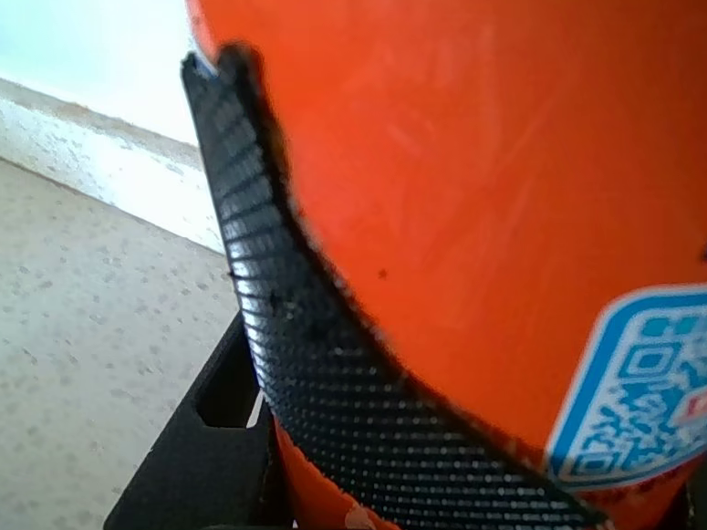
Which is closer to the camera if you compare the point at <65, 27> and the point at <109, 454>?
the point at <109, 454>
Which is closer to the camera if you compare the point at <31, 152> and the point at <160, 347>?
the point at <160, 347>
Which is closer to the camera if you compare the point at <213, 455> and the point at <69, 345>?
the point at <213, 455>
